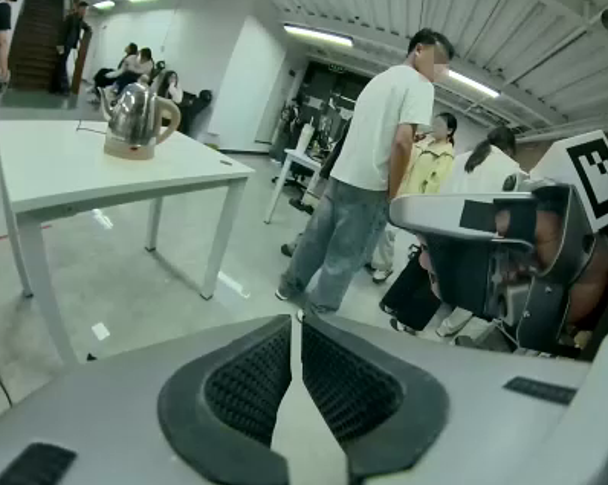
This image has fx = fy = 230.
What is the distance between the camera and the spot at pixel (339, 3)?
221.3 centimetres
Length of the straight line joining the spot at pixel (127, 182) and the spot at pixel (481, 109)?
554.2 centimetres
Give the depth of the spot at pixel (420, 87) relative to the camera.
85.5 centimetres
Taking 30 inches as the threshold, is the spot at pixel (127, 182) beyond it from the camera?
nope
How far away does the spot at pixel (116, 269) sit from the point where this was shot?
108.2 centimetres
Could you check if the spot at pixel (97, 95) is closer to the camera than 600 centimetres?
yep
